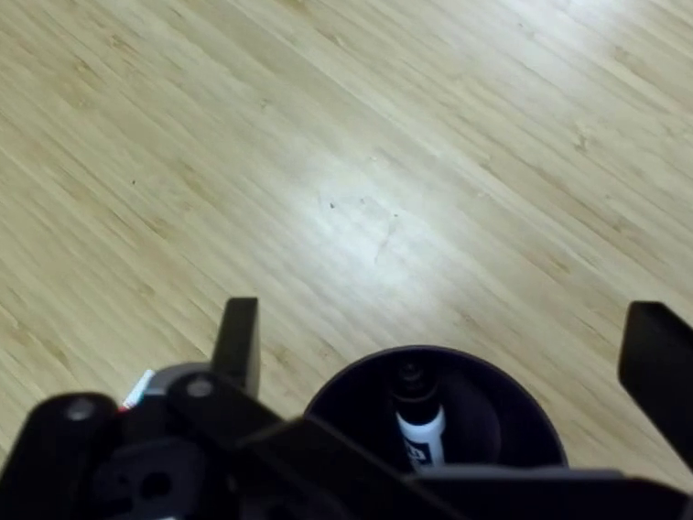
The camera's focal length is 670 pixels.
The camera is separated from the surface at [116, 134] by 14.7 in.
The camera sees the surface at [492, 103] at a depth of 13.6 in.
The image puts the surface at [129, 91] at a depth of 14.8 in.
The distance separating the surface at [93, 230] and the surface at [129, 91] is roughly 3.2 in.
The depth of the surface at [133, 51] is 14.9 in.
From the look of it, the surface at [340, 92] is 14.1 in from the camera.
The range from the camera to the surface at [132, 253] is 14.3 in.
Relative to the camera, the surface at [93, 230] sits at a depth of 14.5 in.
